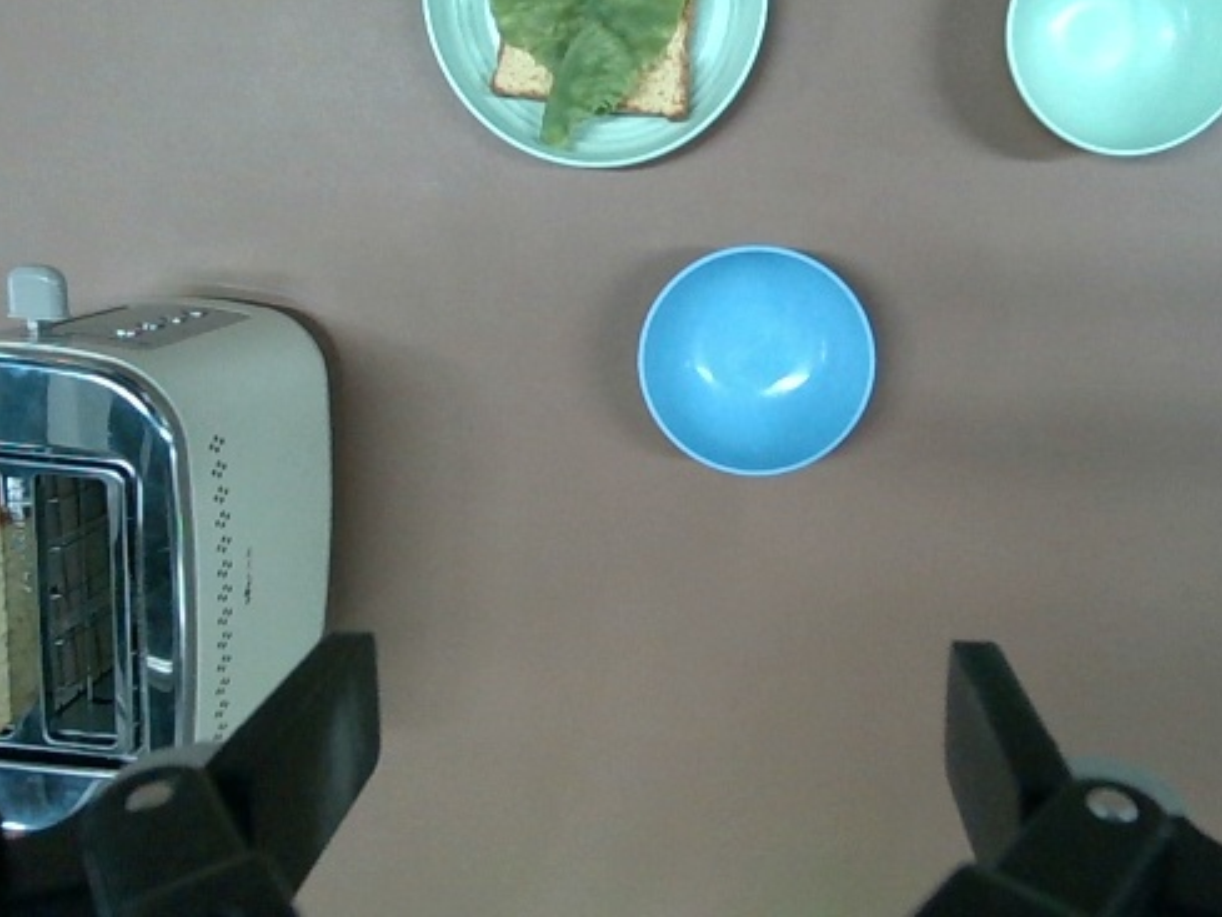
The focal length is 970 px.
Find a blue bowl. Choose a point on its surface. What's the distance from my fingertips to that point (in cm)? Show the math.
Where the fingertips would meet: pixel (664, 694), depth ≈ 16.4 cm
Blue bowl: pixel (758, 336), depth ≈ 60.2 cm
Forward = object depth − fingertip depth = 60.2 − 16.4 = 43.8 cm
Right of the fingertips ≈ 3.1 cm
Down from the fingertips ≈ -5.7 cm
Distance = √(forward² + right² + down²) = √(43.8² + 3.1² + (-5.7)²) = 44.3 cm
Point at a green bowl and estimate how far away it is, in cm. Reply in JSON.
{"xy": [1135, 3], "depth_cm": 55.8}
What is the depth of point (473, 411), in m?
0.625
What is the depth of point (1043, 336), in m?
0.602
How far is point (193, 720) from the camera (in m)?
0.483
